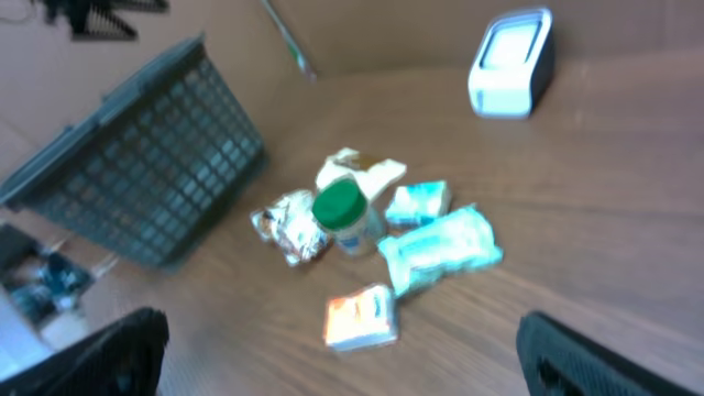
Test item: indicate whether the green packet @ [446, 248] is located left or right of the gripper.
I'd say right.
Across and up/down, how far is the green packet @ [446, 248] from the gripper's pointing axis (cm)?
You'd move 10.1 centimetres to the right and 13.6 centimetres down.
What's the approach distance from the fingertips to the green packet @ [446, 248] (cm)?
Still 25.1 centimetres.
